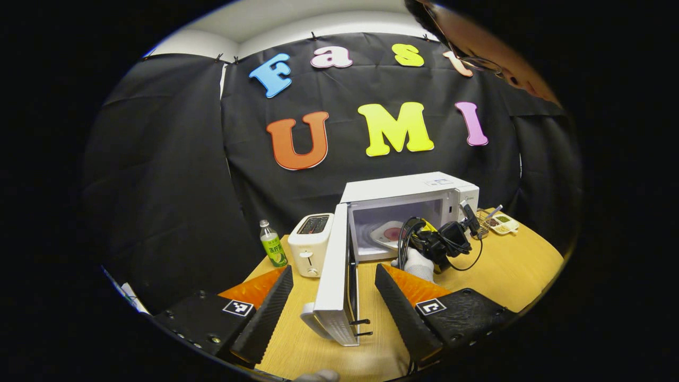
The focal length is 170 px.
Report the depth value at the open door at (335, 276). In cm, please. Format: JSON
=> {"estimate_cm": 17}
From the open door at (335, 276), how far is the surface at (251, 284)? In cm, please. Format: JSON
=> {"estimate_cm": 10}
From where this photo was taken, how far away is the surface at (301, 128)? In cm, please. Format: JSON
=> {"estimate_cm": 76}
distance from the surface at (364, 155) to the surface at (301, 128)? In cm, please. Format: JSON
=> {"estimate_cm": 34}
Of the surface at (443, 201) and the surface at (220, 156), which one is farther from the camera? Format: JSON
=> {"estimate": "surface at (220, 156)"}
